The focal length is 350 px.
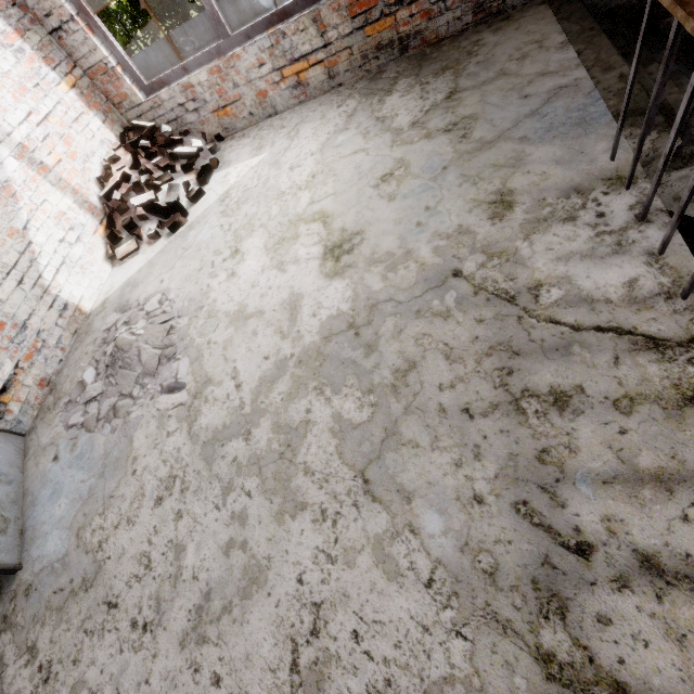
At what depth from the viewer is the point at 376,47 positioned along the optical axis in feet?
11.7

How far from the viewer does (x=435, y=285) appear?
2.09 m

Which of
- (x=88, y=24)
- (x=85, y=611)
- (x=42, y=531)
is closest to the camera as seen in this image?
(x=85, y=611)

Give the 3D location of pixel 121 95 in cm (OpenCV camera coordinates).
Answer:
(-267, -298, 412)

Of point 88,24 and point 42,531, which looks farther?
point 88,24

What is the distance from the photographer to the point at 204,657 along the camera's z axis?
1586 millimetres

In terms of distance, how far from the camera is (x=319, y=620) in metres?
1.48

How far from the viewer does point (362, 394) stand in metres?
1.92

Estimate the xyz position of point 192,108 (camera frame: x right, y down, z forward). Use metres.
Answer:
(-1.87, -2.88, 4.20)

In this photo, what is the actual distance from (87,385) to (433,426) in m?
2.95

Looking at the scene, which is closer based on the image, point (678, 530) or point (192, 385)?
point (678, 530)

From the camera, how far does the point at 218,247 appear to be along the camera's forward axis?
10.7 feet

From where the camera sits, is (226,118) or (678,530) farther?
(226,118)

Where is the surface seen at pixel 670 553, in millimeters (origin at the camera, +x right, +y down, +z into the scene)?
(1099, 701, 1178)

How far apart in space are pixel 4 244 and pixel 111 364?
1.51 meters

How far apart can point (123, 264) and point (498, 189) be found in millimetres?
3839

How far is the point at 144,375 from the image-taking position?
106 inches

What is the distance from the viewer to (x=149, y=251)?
3777 mm

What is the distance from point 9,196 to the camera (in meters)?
3.13

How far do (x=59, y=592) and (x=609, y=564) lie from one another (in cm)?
286

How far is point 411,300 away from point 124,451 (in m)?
2.22

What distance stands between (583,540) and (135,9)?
2789 cm

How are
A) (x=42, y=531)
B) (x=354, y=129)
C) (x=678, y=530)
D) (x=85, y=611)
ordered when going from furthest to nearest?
(x=354, y=129) → (x=42, y=531) → (x=85, y=611) → (x=678, y=530)
